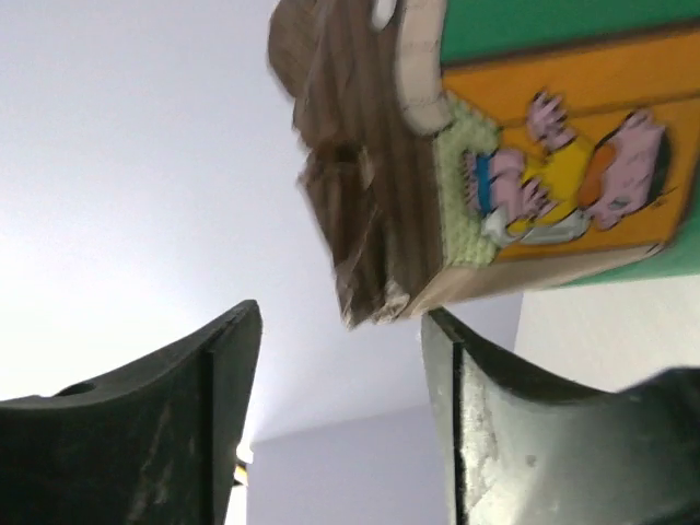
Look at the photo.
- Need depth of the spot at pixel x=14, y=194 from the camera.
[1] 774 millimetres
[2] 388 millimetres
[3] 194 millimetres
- [2] 388 millimetres
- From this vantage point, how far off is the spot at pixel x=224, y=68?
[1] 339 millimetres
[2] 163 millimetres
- [1] 339 millimetres
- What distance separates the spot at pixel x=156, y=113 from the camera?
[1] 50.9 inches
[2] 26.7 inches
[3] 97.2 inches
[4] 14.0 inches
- [4] 14.0 inches
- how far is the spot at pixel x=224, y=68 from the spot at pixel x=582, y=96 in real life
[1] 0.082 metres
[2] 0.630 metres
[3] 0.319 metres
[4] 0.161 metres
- [3] 0.319 metres
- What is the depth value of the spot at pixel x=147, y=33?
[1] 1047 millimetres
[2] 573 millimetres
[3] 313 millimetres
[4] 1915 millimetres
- [3] 313 millimetres
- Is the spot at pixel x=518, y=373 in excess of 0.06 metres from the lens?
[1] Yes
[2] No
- [1] Yes
